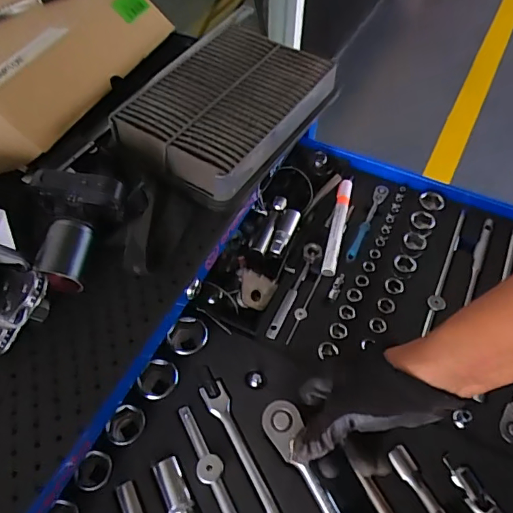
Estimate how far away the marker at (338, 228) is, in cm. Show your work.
Opposite edges: (347, 179), (327, 277)
Real size across the line of sight ≈ 12.0 cm
Size in the image = √((347 − 327)² + (277 − 179)²) = 100 px
Focal length ≈ 470 px
Depth = focal length × real size / size in the image = 470 × 12.0 / 100 = 56.4 cm
